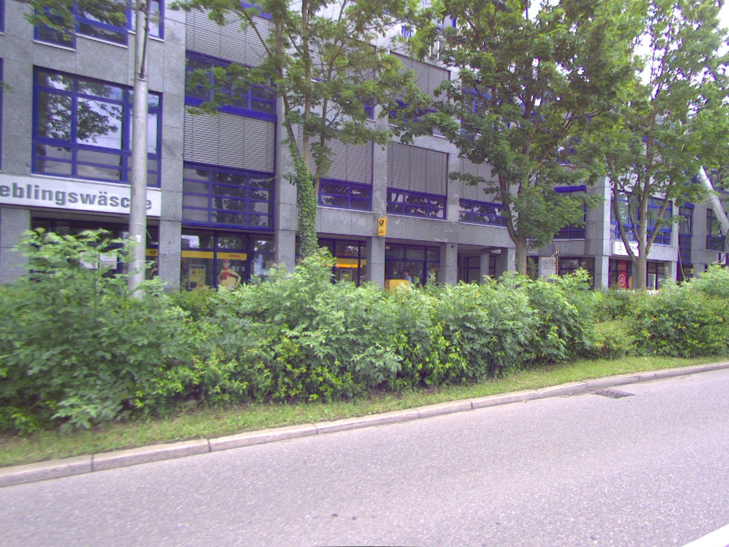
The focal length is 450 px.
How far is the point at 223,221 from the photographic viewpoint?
1517 centimetres

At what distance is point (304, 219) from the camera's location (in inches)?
448

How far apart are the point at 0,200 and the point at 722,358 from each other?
17157mm

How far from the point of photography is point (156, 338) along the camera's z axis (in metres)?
4.63

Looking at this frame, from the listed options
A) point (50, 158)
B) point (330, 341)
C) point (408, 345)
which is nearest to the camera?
point (330, 341)

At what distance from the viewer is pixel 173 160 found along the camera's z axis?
13.8m

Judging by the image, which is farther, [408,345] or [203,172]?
[203,172]

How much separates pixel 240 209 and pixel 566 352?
11283 mm

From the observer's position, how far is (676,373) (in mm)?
8029

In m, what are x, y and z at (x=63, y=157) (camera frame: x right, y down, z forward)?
(-8.30, -3.07, 12.48)

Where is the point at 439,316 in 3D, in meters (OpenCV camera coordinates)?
(1.13, 0.62, 6.72)

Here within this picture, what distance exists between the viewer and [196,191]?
1475 centimetres

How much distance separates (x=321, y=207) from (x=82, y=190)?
730cm

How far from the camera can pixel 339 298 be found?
20.5 ft

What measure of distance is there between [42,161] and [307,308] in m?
10.7

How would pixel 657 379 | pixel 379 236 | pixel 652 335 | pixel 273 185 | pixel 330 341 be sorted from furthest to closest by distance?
pixel 379 236 → pixel 273 185 → pixel 652 335 → pixel 657 379 → pixel 330 341

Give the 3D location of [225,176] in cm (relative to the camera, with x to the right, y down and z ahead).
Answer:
(-467, -314, 1518)

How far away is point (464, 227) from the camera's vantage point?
19.8 meters

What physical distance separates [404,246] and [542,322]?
1389cm

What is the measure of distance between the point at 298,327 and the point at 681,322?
8168 mm

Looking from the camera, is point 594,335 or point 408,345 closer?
point 408,345

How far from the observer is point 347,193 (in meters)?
17.0

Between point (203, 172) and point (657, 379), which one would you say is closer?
point (657, 379)
